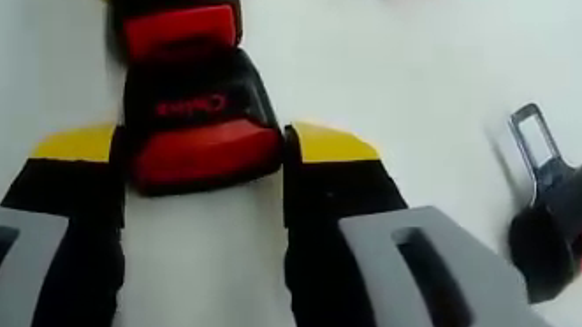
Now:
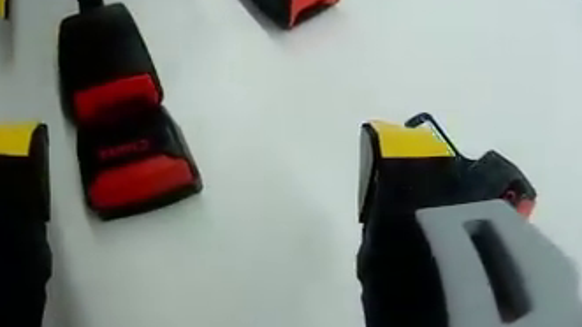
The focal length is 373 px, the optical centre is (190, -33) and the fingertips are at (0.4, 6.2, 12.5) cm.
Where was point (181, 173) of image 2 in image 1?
[267, 144]
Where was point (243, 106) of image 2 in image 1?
[336, 64]
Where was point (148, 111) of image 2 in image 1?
[223, 53]
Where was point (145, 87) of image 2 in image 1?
[221, 20]
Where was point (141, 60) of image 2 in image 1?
out of view
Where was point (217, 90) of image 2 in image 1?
[306, 39]
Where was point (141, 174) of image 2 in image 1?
[212, 143]
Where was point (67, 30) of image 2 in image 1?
out of view
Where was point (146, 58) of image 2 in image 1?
out of view
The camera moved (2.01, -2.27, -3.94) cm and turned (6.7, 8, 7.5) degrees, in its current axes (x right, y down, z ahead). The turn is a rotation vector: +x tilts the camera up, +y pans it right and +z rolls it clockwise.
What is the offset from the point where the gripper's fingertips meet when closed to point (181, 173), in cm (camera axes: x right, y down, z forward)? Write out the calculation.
Same point in image 1: (267, 144)
Lens distortion: too large to triangulate
Depth ~ 14.1 cm
Right of the camera ~ -0.4 cm
Down from the camera ~ 8.7 cm
Offset = (right, down, depth) - fingertips = (-0.4, 8.7, 14.1) - (0.4, 6.2, 12.5) = (-0.8, 2.5, 1.6) cm
Between the fingers? no
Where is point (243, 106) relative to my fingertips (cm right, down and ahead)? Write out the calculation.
Same point in image 1: (336, 64)
Lens distortion: too large to triangulate
Depth ~ 19.4 cm
Right of the camera ~ 2.9 cm
Down from the camera ~ 7.7 cm
Offset = (right, down, depth) - fingertips = (2.9, 7.7, 19.4) - (0.4, 6.2, 12.5) = (2.5, 1.5, 6.9) cm
Between the fingers? no
